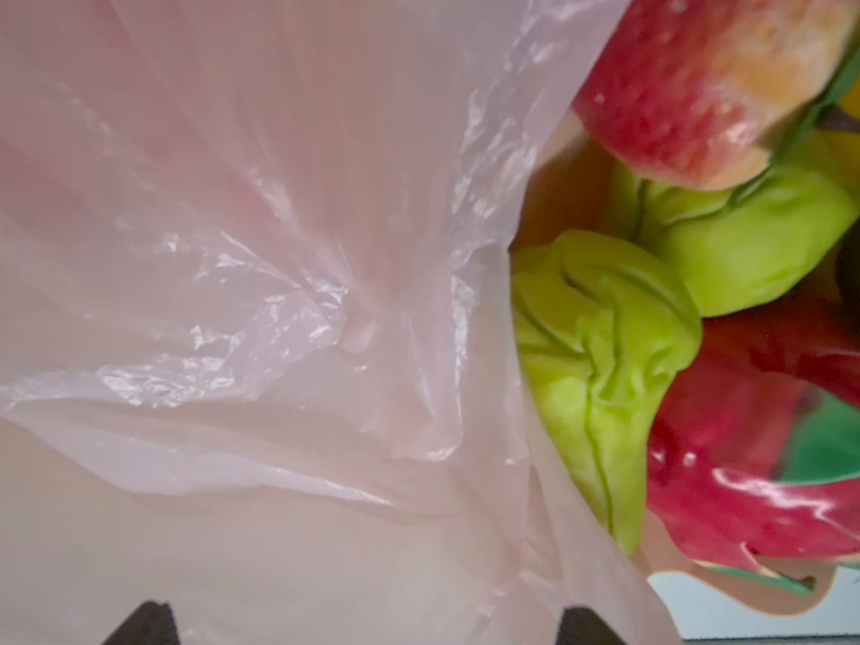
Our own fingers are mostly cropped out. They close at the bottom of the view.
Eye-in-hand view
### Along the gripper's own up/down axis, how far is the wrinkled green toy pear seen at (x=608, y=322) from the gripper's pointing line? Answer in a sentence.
I'd say 0.033 meters up.

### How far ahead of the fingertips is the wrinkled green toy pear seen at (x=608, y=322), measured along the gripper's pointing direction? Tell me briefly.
Around 0.062 meters to go.

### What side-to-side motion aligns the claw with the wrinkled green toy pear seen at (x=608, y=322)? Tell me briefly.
Something like 0.066 meters to the right.

